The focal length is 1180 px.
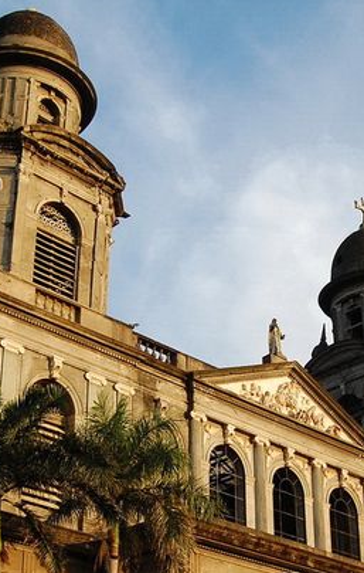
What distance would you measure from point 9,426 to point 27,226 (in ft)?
35.0

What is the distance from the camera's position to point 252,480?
34814mm

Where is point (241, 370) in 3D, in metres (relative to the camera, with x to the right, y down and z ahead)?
(1.80, 2.55, 35.70)

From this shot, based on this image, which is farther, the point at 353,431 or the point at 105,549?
the point at 353,431

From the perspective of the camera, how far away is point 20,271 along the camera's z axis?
1273 inches

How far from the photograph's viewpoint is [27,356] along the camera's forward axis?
100ft

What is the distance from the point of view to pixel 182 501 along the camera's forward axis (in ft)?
81.4

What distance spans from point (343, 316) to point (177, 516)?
83.2 feet

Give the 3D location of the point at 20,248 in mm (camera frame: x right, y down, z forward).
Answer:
(-4446, -1023, 32758)

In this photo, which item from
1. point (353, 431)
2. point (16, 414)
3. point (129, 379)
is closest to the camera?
point (16, 414)

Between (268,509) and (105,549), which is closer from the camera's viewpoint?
(105,549)

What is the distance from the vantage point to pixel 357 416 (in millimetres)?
45361

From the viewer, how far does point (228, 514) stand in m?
34.1

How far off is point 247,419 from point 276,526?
3.39 metres

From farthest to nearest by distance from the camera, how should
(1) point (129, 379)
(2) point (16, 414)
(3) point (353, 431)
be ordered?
(3) point (353, 431), (1) point (129, 379), (2) point (16, 414)

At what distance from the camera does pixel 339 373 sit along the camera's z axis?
4668 cm

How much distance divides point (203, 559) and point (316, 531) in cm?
797

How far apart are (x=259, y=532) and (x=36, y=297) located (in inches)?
342

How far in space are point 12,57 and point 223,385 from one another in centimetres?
1221

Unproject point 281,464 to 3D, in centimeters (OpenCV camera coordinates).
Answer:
(305, 546, 3598)

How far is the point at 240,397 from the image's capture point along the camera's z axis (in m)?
35.3

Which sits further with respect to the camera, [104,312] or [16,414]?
[104,312]

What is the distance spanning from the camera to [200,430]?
3390cm
